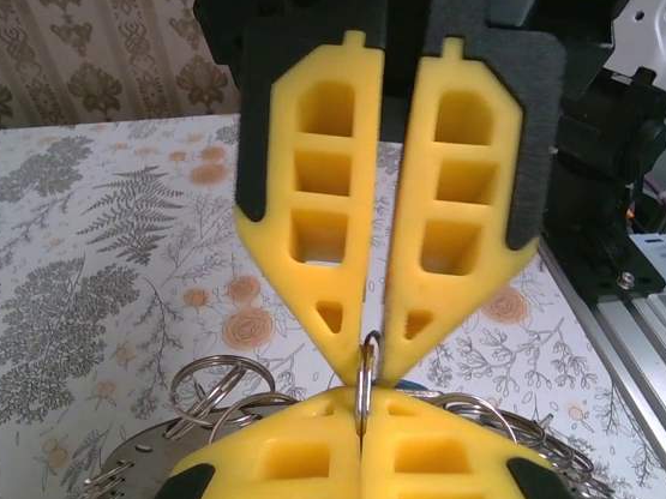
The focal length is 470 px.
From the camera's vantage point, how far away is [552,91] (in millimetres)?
82

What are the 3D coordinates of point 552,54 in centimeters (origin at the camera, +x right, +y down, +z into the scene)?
(4.0, -3.5, 8.2)

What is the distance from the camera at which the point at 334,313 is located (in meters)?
0.09

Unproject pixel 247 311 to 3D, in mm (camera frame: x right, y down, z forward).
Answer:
(-67, 49, 375)

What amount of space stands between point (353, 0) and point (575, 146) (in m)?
0.32

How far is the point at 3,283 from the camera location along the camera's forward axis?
40.6 cm

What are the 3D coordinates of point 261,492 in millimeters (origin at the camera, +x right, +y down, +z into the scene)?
(-9, 30, 59)

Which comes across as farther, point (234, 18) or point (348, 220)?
point (234, 18)

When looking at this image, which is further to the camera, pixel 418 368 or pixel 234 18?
pixel 418 368

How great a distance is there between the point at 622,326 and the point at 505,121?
0.34m

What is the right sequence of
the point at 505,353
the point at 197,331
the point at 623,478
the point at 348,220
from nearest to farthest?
the point at 348,220, the point at 623,478, the point at 505,353, the point at 197,331

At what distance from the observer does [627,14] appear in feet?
1.01

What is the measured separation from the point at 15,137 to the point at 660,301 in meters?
0.71

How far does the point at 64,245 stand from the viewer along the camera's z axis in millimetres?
438

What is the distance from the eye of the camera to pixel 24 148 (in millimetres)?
565

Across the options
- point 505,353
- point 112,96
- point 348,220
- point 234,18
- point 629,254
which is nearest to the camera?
point 348,220

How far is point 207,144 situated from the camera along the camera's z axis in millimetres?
558

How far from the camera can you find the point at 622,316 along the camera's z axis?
14.07 inches

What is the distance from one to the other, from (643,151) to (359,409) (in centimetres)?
34.5

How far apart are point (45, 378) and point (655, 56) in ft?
1.57

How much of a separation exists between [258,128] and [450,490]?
0.07 m

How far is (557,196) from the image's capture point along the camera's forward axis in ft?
1.32

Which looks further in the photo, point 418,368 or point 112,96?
point 112,96
